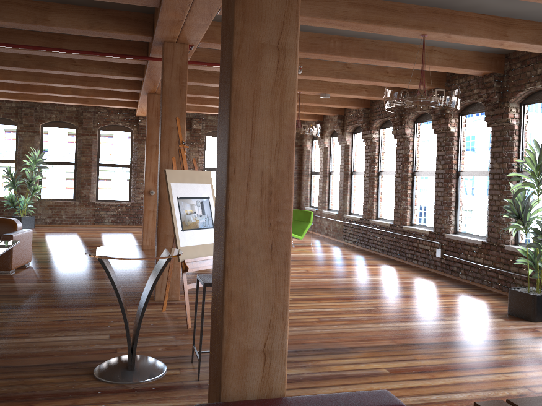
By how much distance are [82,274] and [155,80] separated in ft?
11.1

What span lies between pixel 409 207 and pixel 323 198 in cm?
451

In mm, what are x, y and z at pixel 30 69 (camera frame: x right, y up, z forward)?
(-3858, 2155, 8805)

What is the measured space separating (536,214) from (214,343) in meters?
6.23

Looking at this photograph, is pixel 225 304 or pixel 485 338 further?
pixel 485 338

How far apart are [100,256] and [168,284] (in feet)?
7.30

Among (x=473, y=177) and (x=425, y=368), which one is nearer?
(x=425, y=368)

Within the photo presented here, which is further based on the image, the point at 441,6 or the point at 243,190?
the point at 441,6

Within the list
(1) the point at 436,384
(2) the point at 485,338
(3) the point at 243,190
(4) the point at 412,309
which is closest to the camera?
(3) the point at 243,190

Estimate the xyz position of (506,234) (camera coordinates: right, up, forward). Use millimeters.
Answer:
(3337, -452, 7744)

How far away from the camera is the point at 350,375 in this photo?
4.31 m

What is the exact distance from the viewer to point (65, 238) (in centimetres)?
1232

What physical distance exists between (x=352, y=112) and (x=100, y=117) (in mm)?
6959

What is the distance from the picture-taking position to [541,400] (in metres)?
2.49

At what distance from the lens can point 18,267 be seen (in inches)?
324

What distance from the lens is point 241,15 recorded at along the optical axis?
2.25 metres

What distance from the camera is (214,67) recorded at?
26.6 ft

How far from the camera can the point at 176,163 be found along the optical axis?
6.56 m

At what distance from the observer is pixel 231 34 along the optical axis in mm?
2265

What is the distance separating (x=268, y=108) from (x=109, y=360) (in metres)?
2.81

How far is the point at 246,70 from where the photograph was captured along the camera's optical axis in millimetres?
2269

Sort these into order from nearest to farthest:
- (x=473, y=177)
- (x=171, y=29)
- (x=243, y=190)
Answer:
1. (x=243, y=190)
2. (x=171, y=29)
3. (x=473, y=177)

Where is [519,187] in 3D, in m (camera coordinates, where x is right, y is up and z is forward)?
(2.90, 0.18, 6.34)
